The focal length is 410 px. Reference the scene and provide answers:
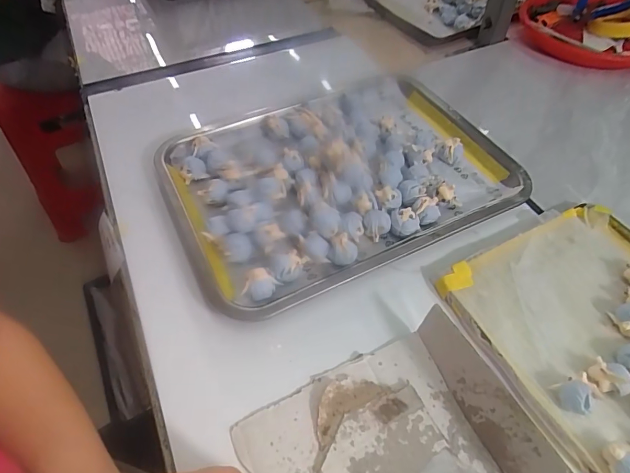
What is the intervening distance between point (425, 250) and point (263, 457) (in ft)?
0.747

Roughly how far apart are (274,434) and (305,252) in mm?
153

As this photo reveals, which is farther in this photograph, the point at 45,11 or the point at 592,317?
the point at 45,11

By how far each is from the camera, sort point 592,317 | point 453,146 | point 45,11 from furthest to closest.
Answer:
point 45,11 → point 453,146 → point 592,317

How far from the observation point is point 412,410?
12.11 inches

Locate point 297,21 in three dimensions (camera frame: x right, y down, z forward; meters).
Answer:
(-0.041, -0.525, 1.010)

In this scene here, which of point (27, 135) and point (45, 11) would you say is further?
point (27, 135)

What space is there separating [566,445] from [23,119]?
4.554 ft

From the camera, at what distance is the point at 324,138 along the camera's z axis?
470 mm

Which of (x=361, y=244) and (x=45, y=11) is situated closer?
(x=361, y=244)

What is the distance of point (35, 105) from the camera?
3.634 ft

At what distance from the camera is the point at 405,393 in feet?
1.030

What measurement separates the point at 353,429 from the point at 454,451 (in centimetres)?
7.2

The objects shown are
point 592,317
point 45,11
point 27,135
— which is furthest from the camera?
point 27,135

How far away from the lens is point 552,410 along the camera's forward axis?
0.306m

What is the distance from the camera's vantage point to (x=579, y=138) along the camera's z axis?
0.512 meters

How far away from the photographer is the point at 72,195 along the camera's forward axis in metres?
1.337

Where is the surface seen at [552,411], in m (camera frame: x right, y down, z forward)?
(0.175, 0.129, 0.306)

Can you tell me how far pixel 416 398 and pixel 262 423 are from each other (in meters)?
0.116

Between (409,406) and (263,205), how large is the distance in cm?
22.0

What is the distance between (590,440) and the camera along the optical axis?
296 millimetres

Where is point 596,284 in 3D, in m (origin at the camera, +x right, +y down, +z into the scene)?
(0.261, 0.044, 0.384)

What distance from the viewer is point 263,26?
1.049m
